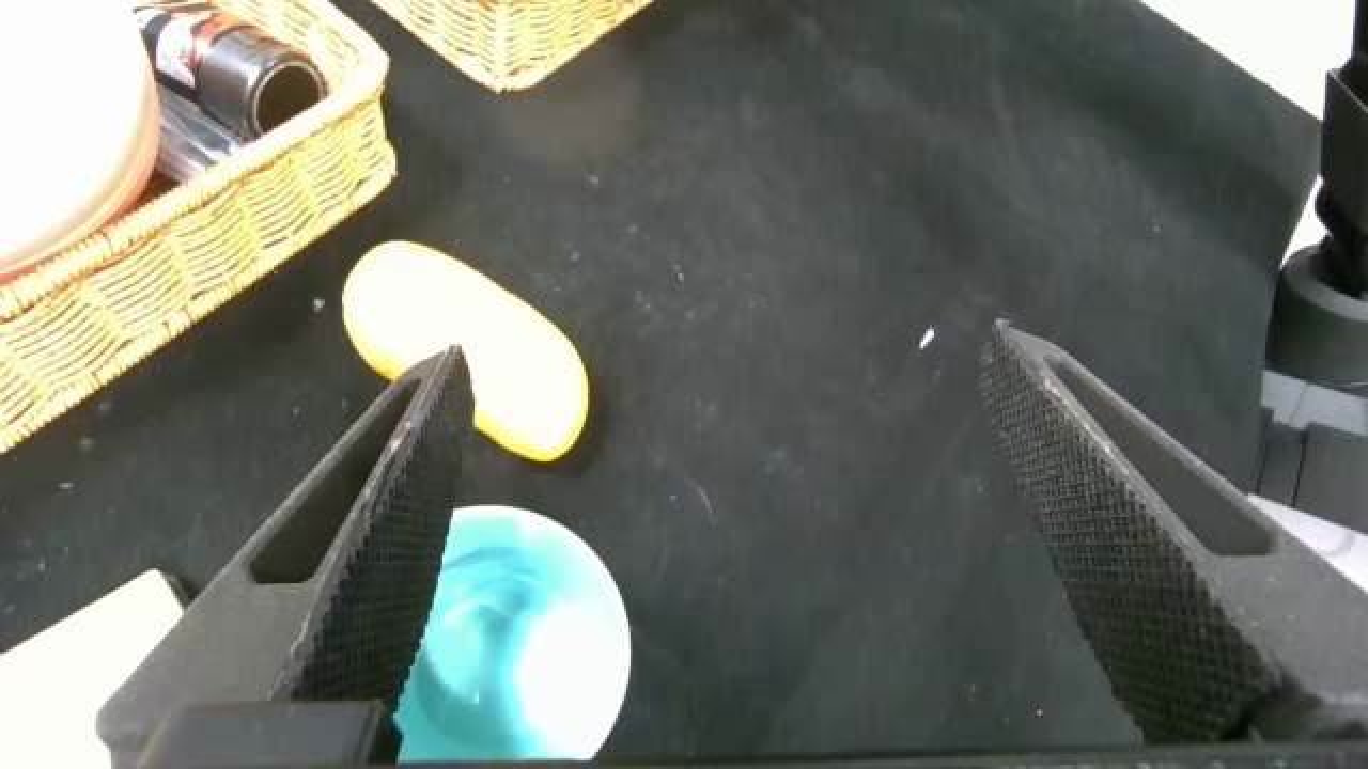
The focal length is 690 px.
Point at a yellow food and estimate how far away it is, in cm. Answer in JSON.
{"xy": [424, 306], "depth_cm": 28.2}
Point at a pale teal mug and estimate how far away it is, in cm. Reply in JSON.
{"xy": [516, 691], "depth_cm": 25.9}
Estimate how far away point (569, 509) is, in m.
0.299
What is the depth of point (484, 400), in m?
0.277
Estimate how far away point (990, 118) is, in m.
0.489
